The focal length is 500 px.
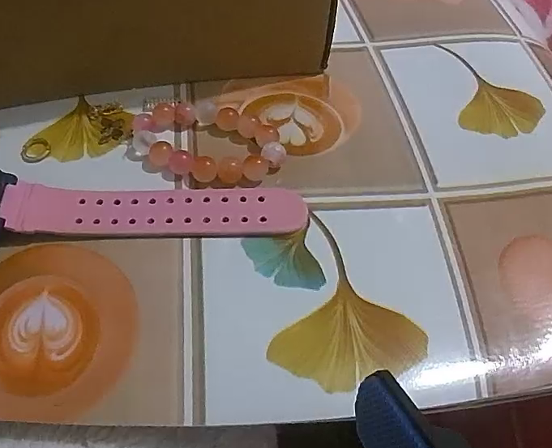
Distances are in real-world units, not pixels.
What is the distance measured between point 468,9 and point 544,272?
0.17 meters

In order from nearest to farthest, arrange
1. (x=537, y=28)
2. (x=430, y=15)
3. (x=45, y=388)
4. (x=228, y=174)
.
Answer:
(x=45, y=388) < (x=228, y=174) < (x=430, y=15) < (x=537, y=28)

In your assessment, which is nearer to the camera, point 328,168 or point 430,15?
point 328,168

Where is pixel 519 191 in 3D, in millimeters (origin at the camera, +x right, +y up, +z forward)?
(105, 14, 195)

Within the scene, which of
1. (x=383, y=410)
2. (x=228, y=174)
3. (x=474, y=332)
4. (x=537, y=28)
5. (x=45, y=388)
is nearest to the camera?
(x=383, y=410)

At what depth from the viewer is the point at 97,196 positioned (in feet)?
0.58

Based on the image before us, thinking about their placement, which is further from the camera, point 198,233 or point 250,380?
point 198,233

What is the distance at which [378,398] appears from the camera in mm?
106

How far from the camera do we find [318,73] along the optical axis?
23.4 centimetres

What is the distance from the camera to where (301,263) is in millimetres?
171

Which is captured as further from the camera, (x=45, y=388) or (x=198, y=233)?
(x=198, y=233)

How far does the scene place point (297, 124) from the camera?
8.34 inches

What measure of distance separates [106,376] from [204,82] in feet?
0.47

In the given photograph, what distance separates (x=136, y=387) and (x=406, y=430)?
8.4cm

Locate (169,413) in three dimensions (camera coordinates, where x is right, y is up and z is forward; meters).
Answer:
(-0.029, -0.056, 0.137)

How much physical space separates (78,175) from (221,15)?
9.1 cm

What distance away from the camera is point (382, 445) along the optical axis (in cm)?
10.1

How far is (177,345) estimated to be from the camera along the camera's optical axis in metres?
0.15

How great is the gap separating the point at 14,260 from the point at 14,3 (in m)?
0.11

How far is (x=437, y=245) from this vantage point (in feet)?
0.59

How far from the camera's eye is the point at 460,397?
0.15 metres

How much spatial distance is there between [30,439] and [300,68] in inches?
7.63

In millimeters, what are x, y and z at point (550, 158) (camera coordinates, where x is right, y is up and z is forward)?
(129, 30, 204)
